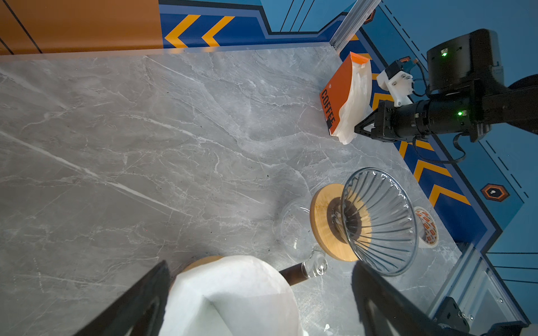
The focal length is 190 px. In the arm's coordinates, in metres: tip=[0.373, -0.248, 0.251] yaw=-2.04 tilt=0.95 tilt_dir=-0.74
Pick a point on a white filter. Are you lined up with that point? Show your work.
White filter: pixel (232, 293)
Going straight down, the gripper lands at: (233, 268)
Gap right in the image ≈ 0.014 m
Gap up in the image ≈ -0.022 m
Image right, in the arm's axes = (cos(yaw), sin(yaw)) = (cos(-2.04), sin(-2.04)) = (-0.452, -0.892)
Image up, in the arm's axes = (-sin(yaw), cos(yaw)) = (0.892, -0.452)
Move = gap right * image right + gap up * image up = 0.014 * (-0.452, -0.892) + (-0.022) * (0.892, -0.452) = (-0.026, -0.003) m
Goal = tip + move = (0.373, -0.248) + (-0.026, -0.003) = (0.347, -0.251) m
Length of the move = sqrt((-0.026)^2 + (-0.003)^2) = 0.026 m
Lined up (within 0.02 m)? 0.026 >= 0.02, so no
